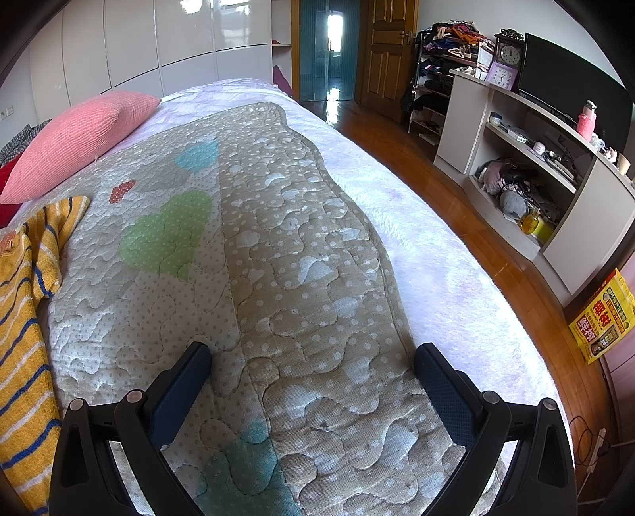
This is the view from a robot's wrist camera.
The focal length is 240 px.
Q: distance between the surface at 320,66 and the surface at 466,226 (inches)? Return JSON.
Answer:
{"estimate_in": 92.9}
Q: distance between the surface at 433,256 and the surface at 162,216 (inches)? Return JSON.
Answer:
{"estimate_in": 7.9}
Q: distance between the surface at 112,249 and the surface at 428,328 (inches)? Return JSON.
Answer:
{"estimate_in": 8.8}
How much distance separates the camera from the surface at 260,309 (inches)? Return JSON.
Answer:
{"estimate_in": 4.5}
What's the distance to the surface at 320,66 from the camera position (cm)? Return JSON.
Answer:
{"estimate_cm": 196.4}
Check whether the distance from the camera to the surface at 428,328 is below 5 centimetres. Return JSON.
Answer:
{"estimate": false}
